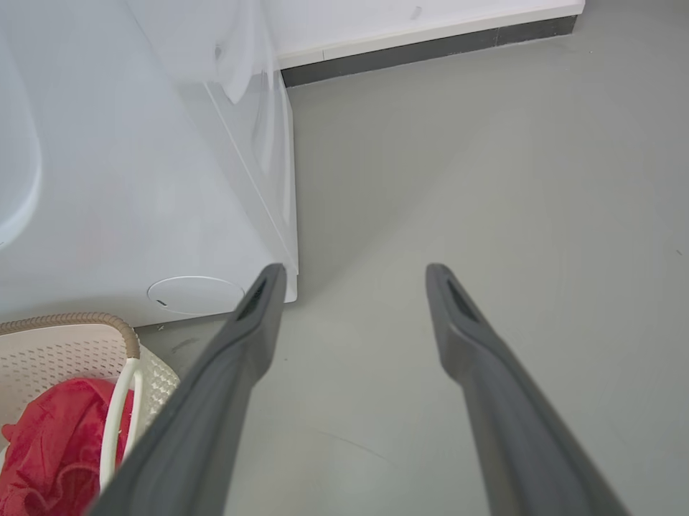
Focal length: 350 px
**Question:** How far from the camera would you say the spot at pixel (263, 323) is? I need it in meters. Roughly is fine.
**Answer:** Roughly 0.09 m from the viewpoint.

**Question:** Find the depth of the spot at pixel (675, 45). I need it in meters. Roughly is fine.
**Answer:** Around 0.73 m.

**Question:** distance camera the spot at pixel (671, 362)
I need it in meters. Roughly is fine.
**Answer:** 0.41 m or so.

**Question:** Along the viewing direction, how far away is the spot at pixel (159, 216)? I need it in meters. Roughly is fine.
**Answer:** I'd estimate 0.32 m.

